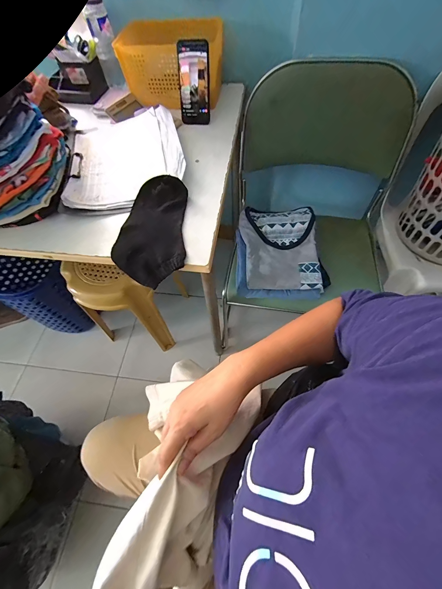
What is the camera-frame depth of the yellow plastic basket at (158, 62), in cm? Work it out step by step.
Edge pixels: (113, 50), (223, 50)
True size across the view ≈ 29.7 cm
Apparent size = 223 − 113 = 110 px
Focal length ≈ 260 px
Distance from the camera = focal length × true size / apparent size = 260 × 29.7 / 110 = 70.2 cm
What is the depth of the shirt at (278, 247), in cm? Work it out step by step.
Edge pixels: (236, 249), (317, 249)
True size across the view ≈ 22.0 cm
Apparent size = 317 − 236 = 81 px
Distance from the camera = focal length × true size / apparent size = 260 × 22.0 / 81 = 70.6 cm
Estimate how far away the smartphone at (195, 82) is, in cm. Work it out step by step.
Edge pixels: (192, 39), (194, 125)
True size across the view ≈ 21.1 cm
Apparent size = √((194 − 192)² + (125 − 39)²) = 86 px
Distance from the camera = focal length × true size / apparent size = 260 × 21.1 / 86 = 63.8 cm
